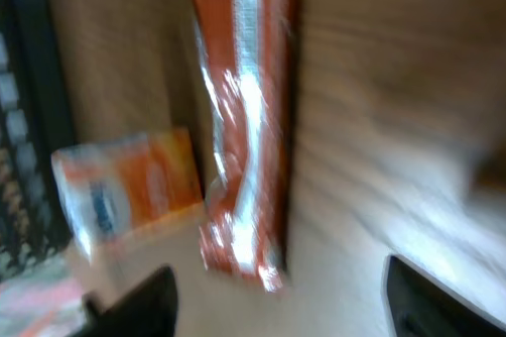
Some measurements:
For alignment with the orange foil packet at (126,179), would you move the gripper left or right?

left

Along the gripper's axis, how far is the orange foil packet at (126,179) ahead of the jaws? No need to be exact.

approximately 9 cm

